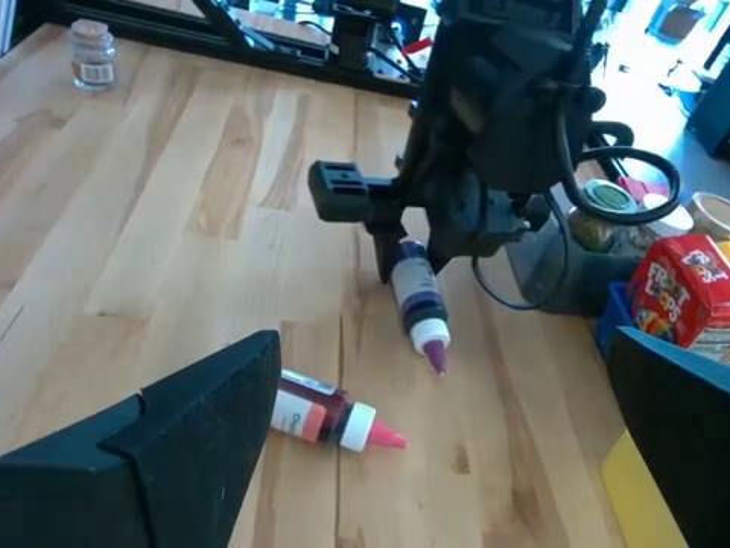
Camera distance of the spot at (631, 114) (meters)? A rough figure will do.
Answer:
3.18
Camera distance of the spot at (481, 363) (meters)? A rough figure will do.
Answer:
0.38
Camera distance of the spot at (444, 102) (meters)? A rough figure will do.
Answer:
0.30
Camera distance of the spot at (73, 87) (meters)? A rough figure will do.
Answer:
0.53
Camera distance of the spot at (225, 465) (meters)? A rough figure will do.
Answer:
0.08
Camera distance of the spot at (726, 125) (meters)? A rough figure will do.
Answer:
2.96
